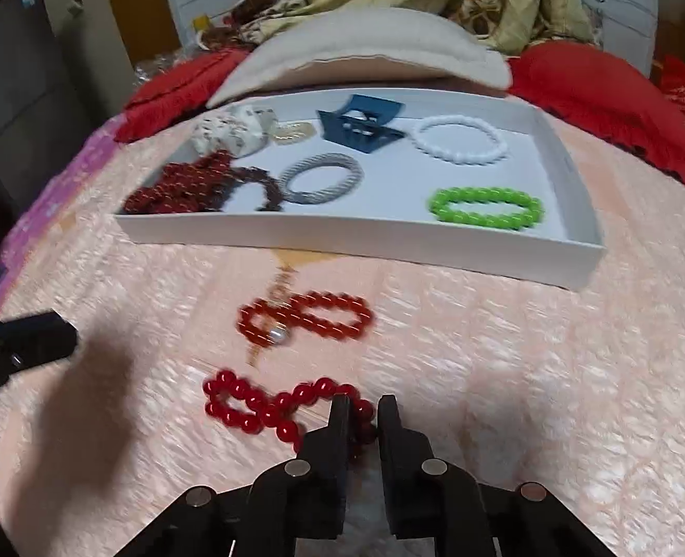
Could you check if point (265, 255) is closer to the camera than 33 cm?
Yep

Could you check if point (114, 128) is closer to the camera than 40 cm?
Nope

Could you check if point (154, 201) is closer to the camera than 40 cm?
Yep

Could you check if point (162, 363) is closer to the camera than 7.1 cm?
Nope

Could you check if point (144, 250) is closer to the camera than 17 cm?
Nope

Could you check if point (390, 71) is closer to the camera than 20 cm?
Nope

